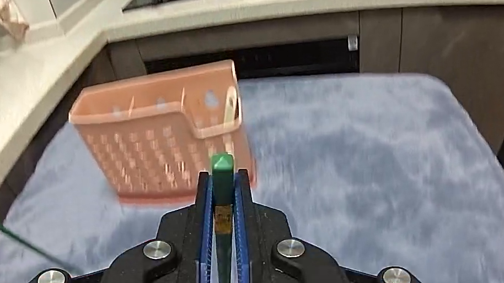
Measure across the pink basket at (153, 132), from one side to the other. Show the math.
Real size ≈ 15.7 cm
Edges: (148, 75), (173, 200)
Size in the image = √((173 - 148)² + (200 - 75)²) = 127 px
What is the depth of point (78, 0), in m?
1.006
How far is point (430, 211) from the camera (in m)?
0.306
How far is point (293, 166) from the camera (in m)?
0.419
